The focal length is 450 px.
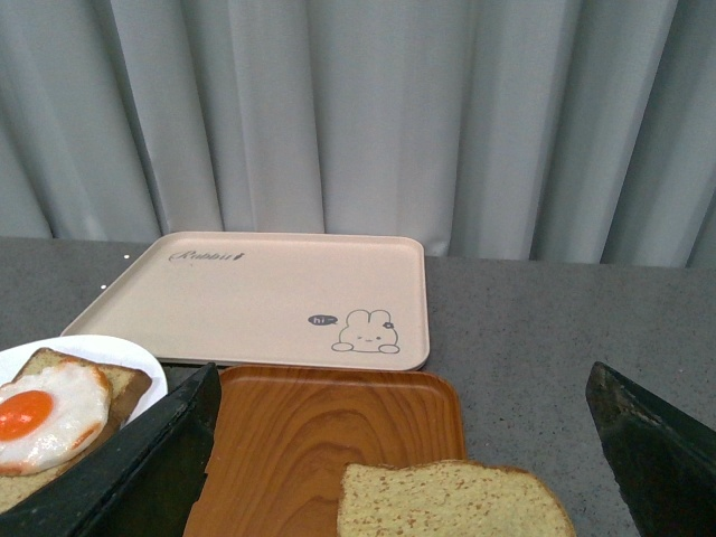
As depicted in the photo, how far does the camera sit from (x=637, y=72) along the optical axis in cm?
48.6

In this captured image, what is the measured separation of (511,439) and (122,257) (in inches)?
21.51

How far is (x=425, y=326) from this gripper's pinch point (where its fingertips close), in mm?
375

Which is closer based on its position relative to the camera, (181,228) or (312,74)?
(312,74)

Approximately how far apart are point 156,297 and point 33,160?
0.308 meters

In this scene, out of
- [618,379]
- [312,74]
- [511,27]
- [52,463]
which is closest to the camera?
[618,379]

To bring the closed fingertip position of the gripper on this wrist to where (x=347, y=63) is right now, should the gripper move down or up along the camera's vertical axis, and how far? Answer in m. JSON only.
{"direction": "up", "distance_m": 0.266}

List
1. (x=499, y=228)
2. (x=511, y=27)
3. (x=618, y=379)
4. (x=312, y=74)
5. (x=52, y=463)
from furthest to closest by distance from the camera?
(x=499, y=228)
(x=312, y=74)
(x=511, y=27)
(x=52, y=463)
(x=618, y=379)

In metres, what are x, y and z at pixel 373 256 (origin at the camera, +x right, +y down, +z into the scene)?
(0.019, -0.023, 0.607)

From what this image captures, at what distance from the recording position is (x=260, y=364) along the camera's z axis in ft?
1.372

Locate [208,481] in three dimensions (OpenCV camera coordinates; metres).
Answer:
(-0.112, 0.154, 0.328)

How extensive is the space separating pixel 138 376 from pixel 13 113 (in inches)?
18.47

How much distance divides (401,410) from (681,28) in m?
0.503

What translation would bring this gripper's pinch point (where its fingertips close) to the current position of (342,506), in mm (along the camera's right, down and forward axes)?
(-18, 131, 192)

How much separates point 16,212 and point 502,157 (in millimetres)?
710

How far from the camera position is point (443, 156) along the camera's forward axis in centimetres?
56.0

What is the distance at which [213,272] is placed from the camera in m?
0.579

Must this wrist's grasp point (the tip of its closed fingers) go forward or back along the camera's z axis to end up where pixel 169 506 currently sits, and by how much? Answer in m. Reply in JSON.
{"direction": "back", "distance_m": 0.021}

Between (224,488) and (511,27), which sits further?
(511,27)

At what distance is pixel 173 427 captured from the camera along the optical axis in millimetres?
80

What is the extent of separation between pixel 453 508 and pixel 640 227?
500 mm

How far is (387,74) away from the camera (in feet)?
1.679

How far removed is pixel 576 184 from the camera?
1.902 ft

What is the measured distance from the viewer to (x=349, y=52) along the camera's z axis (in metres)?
0.506

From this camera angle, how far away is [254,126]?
1.802ft

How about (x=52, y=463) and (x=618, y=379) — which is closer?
(x=618, y=379)

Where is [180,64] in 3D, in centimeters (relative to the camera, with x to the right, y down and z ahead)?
(-21.2, -24.9, 52.4)
